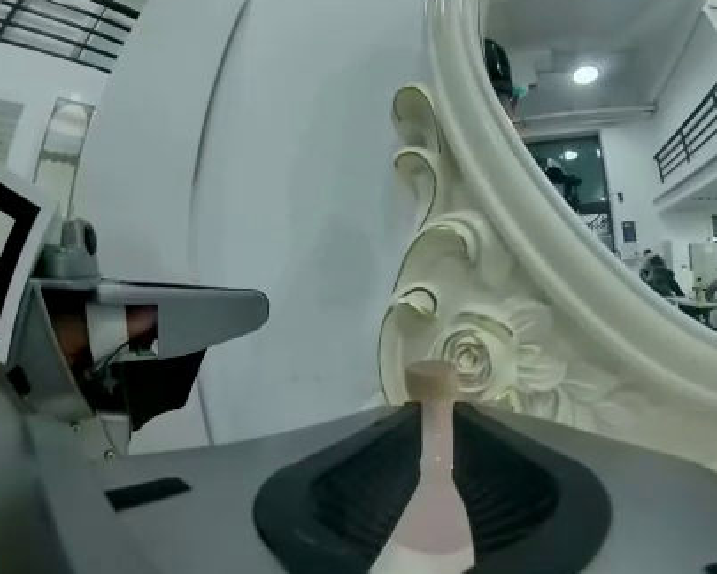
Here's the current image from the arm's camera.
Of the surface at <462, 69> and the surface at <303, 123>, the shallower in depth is the surface at <462, 69>.
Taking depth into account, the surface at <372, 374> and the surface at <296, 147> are 0.312 meters apart.
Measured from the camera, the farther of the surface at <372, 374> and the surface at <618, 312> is the surface at <372, 374>.
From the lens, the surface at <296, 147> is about 0.354 meters away.
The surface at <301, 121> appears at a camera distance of 0.349 meters.
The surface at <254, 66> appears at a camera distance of 0.448 meters.
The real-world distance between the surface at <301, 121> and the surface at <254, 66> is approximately 0.267 meters.
